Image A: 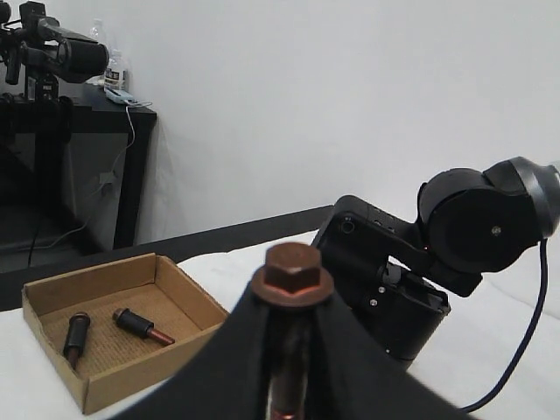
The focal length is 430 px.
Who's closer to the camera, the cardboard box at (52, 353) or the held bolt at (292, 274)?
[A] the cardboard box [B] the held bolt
B
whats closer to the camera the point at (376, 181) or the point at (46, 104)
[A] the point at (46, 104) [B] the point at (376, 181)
B
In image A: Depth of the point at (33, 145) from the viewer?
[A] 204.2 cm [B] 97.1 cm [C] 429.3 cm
A
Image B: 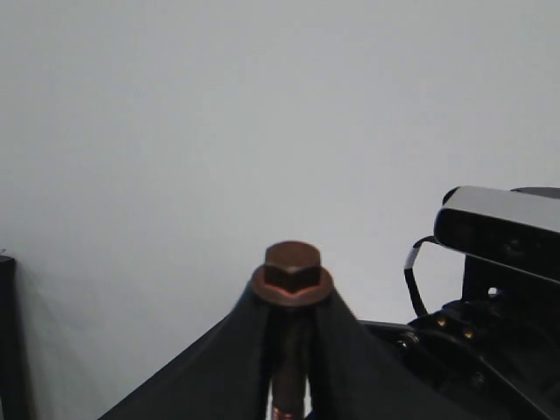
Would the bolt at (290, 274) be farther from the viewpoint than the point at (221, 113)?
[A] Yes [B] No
B
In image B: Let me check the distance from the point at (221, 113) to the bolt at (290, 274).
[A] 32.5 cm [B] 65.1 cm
B
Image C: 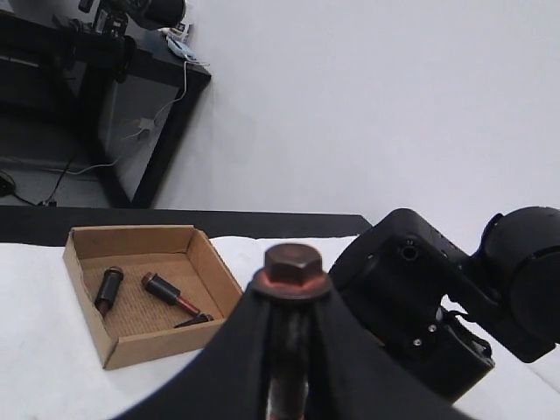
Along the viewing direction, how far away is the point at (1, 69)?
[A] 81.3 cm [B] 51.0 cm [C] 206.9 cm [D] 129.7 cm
C
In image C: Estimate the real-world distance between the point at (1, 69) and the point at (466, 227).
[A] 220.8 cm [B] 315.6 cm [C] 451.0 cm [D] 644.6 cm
A
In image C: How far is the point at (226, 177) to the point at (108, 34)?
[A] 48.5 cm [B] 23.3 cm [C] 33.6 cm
A
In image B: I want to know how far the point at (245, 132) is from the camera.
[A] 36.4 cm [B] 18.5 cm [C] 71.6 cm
C
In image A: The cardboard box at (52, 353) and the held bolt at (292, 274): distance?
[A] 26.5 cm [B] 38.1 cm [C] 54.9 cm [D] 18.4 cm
B
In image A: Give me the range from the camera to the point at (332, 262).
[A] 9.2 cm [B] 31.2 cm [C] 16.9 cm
B
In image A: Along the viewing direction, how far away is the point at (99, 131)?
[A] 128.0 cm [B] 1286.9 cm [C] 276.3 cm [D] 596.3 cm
A
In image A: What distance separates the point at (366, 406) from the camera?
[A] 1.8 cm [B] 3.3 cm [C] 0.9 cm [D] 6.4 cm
D
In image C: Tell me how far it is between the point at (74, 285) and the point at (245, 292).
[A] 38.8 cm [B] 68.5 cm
A
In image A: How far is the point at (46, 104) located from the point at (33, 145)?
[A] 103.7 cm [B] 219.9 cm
A
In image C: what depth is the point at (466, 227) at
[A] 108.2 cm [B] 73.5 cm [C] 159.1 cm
B
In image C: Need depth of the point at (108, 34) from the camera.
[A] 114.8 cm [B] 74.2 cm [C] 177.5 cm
A
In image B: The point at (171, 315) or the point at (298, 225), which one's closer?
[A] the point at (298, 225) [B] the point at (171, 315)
A
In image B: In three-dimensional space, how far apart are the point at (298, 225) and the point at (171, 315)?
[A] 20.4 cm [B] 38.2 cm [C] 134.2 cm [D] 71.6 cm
B
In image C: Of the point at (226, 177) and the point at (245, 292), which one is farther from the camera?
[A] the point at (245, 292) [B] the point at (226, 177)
B
